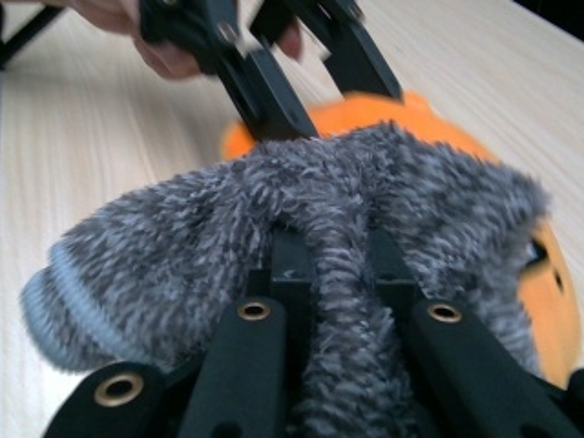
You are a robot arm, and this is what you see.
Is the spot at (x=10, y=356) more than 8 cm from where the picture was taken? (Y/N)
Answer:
Y
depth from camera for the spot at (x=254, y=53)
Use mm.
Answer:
132 mm, roughly.
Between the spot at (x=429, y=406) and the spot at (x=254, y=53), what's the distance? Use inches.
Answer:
4.5 in
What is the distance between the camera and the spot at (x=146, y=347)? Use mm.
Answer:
The spot at (x=146, y=347) sits about 77 mm away.
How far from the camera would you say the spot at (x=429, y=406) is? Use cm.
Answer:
6.3 cm from the camera.
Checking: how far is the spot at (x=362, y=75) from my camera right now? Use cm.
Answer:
I'd estimate 16.7 cm.
